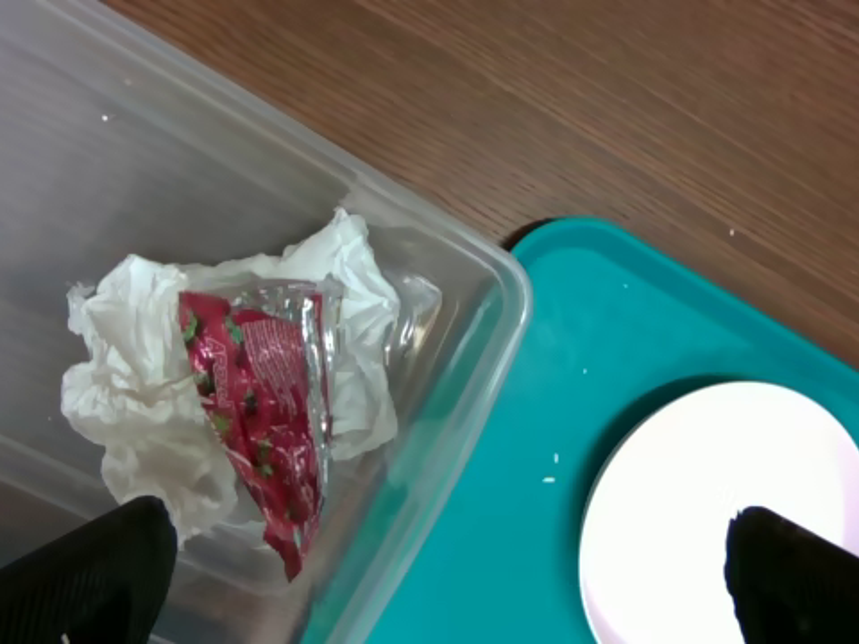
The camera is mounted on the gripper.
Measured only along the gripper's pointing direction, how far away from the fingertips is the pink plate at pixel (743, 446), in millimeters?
about 201 millimeters

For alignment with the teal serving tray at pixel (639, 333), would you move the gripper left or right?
right

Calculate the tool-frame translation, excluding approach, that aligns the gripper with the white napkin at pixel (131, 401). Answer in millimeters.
left: 137 millimeters and down: 66 millimeters

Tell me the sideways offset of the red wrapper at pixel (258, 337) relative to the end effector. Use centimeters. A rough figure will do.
left: 8 centimeters

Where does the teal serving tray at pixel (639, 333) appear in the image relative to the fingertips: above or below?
above

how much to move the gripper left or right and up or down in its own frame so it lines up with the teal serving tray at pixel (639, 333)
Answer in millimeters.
right: 106 millimeters and down: 77 millimeters

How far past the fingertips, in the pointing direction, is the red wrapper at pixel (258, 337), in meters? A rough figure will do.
about 0.14 meters

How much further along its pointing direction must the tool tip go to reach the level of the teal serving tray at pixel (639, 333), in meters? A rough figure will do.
about 0.22 meters

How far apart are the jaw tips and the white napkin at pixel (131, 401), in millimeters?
about 203 millimeters

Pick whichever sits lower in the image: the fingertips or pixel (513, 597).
pixel (513, 597)

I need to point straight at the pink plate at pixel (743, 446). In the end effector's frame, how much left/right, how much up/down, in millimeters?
right: 170 millimeters and down: 140 millimeters

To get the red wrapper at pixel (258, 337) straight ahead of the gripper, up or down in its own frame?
down

